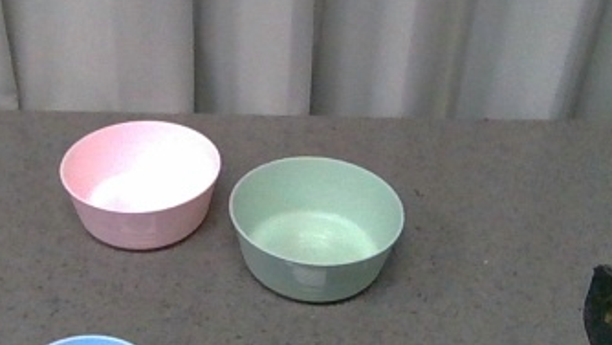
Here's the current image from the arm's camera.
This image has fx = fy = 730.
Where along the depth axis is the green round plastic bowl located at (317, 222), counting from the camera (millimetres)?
549 mm.
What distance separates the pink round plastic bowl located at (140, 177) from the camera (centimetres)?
60.1 cm.
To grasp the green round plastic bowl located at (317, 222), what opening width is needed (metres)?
0.114 m.
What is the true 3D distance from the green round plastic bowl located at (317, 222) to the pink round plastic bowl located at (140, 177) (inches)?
6.0 in.
